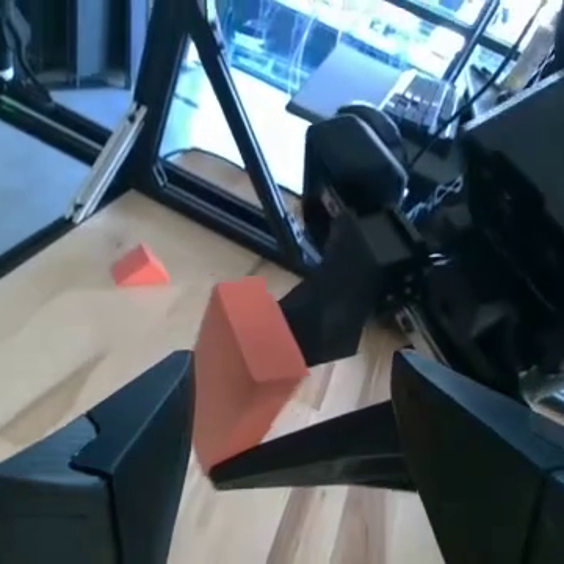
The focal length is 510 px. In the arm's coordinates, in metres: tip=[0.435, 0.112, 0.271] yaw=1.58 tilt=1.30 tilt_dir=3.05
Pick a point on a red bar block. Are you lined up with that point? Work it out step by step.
Red bar block: at (249, 359)
Spot straight below the gripper: (282, 398)
Offset right in the image ≈ -0.008 m
Offset up in the image ≈ 0.008 m
Image right, in the arm's axes = (cos(yaw), sin(yaw)) = (cos(1.58), sin(1.58)) = (-0.009, 1.000)
Image up, in the arm's axes = (-sin(yaw), cos(yaw)) = (-1.000, -0.009)
Move = offset right · image right + offset up · image up = -0.008 · (-0.009, 1.000) + 0.008 · (-1.000, -0.009) = (-0.008, -0.008) m
New position = tip + move = (0.435, 0.112) + (-0.008, -0.008) = (0.427, 0.104) m
Distance to move = √((-0.008)² + (-0.008)²) = 0.011 m
Lined up (within 0.02 m)? 0.011 < 0.02, so yes
